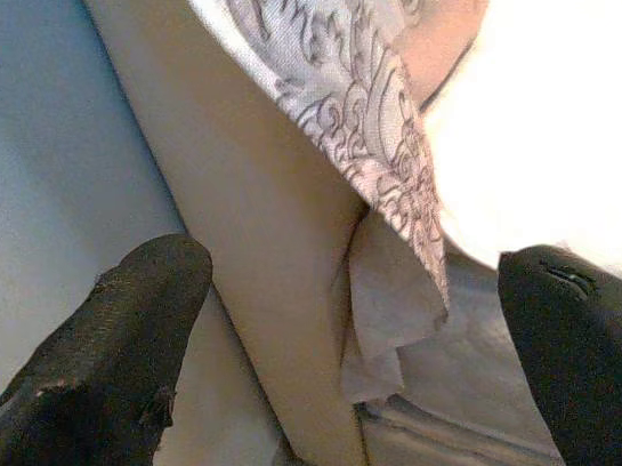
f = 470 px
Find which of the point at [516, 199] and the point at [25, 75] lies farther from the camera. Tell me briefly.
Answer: That would be the point at [516, 199].
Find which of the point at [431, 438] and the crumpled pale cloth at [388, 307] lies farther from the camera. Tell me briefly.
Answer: That would be the point at [431, 438].
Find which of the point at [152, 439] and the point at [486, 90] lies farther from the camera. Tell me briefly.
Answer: That would be the point at [486, 90].
